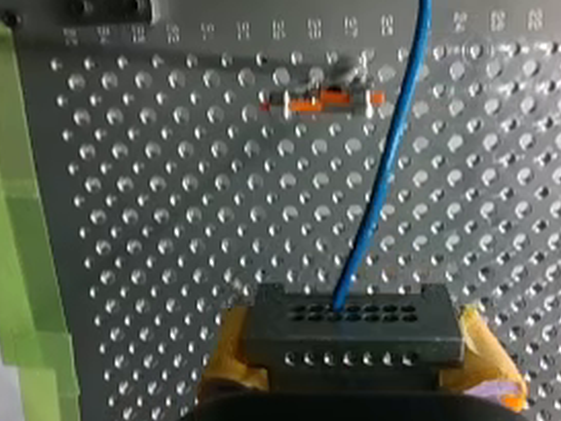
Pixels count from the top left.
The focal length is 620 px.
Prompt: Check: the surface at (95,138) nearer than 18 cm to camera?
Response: No.

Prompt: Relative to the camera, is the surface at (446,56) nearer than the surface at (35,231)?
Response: Yes.

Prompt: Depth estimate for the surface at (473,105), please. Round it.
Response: 35 cm.

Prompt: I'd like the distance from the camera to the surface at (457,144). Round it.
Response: 35 cm.

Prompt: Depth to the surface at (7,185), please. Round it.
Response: 40 cm.

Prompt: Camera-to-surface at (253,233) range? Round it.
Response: 39 cm.

